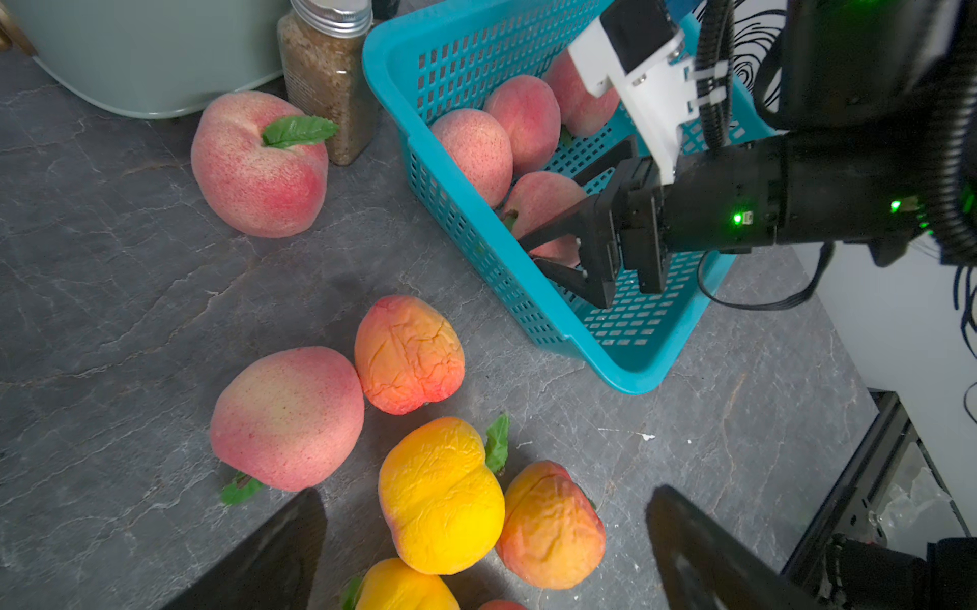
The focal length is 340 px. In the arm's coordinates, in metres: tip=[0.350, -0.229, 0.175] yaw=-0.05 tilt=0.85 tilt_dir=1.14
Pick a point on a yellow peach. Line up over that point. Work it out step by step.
Yellow peach: at (441, 497)
Going straight down, the gripper lands at: (410, 462)
Gap right in the picture ≈ 0.016 m
Gap up in the picture ≈ -0.015 m
Picture right, in the arm's axes = (cos(yaw), sin(yaw)) = (cos(-0.05), sin(-0.05)) = (0.999, -0.050)
Picture up, in the arm's axes = (-sin(yaw), cos(yaw)) = (0.050, 0.999)
Move = gap right × picture right + gap up × picture up = 0.016 × (0.999, -0.050) + (-0.015) × (0.050, 0.999) = (0.015, -0.016) m
Goal = tip + move = (0.350, -0.229) + (0.015, -0.016) = (0.365, -0.245) m
Distance to move = √(0.015² + (-0.016)²) = 0.022 m
Lined up already (within 0.02 m)? 0.022 ≥ 0.02, so no
